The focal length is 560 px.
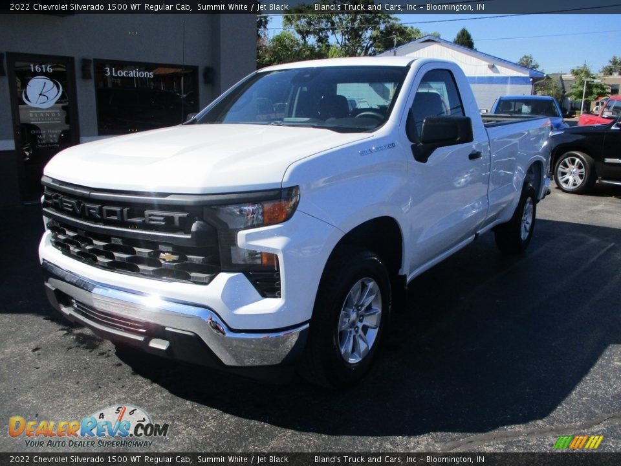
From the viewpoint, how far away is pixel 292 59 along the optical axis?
39688 mm

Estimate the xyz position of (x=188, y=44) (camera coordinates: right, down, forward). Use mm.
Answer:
(-2258, -3480, 10305)

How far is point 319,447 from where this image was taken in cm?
286

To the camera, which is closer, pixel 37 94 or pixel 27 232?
pixel 27 232

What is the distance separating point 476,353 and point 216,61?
8.37 metres

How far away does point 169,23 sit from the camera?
9945 mm

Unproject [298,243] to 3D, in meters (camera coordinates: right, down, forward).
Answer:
(-0.06, 0.05, 2.66)

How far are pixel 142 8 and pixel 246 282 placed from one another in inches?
333

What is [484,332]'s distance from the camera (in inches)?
169

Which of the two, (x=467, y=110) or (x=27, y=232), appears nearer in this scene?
(x=467, y=110)

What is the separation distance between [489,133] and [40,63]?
6.97 metres

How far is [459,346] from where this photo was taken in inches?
159

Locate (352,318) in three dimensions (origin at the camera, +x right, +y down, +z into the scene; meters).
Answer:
(0.25, 0.50, 3.27)

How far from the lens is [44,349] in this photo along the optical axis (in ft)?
12.8

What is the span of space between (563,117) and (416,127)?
14517mm

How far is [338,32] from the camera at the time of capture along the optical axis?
165 ft

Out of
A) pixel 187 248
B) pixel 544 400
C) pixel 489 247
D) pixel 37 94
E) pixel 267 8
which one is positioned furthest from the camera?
pixel 267 8

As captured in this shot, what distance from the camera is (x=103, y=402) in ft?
10.6

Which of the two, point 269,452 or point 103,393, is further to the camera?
point 103,393

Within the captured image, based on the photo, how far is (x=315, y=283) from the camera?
2787mm

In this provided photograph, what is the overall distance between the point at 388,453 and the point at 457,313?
208cm

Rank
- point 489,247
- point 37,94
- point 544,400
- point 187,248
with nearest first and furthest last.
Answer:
point 187,248
point 544,400
point 489,247
point 37,94

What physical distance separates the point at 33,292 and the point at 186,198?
122 inches
